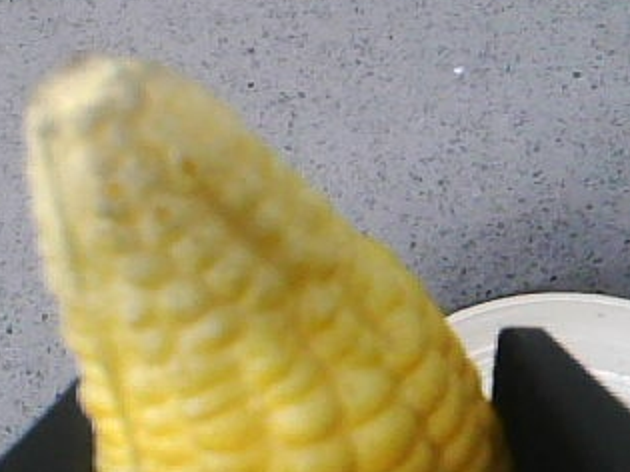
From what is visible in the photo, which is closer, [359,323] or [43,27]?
[359,323]

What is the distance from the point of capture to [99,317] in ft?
0.28

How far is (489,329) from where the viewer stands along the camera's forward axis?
361 mm

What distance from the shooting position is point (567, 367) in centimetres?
11.3

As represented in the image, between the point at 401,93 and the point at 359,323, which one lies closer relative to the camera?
the point at 359,323

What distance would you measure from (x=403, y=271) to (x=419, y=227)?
30.6 centimetres

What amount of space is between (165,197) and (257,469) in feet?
0.08

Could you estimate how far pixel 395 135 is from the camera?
420 mm

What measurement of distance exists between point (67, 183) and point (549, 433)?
5.4cm

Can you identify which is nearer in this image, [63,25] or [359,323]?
[359,323]

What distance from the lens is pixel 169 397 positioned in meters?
0.09

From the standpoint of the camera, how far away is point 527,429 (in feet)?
0.35

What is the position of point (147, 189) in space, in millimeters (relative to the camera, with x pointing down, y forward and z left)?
(-4, 79, 13)

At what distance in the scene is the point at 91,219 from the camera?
80 millimetres

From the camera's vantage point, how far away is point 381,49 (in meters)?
0.43

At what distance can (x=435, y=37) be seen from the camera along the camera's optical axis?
16.96 inches

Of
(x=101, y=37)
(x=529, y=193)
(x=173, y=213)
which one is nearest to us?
(x=173, y=213)

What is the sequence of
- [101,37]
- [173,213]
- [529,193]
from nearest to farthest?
1. [173,213]
2. [529,193]
3. [101,37]

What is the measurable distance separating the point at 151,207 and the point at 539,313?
0.30 metres

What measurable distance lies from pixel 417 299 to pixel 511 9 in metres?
0.35

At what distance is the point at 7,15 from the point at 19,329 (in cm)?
15.8

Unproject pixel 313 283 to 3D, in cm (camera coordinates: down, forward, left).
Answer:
(0.4, 9.1, 0.0)

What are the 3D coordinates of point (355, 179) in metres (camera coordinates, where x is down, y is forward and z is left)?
(-0.024, 0.418, -0.017)
